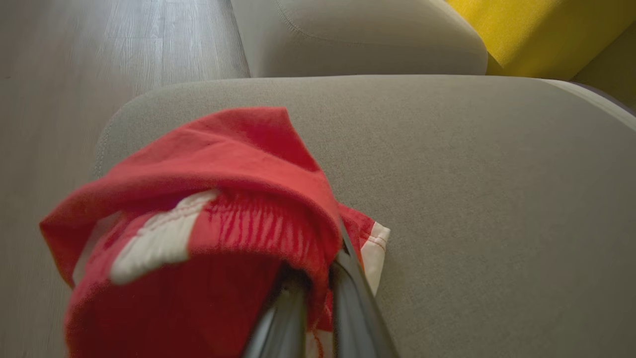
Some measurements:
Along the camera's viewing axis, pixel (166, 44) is 0.998 metres out.
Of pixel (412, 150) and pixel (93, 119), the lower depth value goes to pixel (412, 150).
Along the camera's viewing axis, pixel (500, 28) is 0.570 metres out.
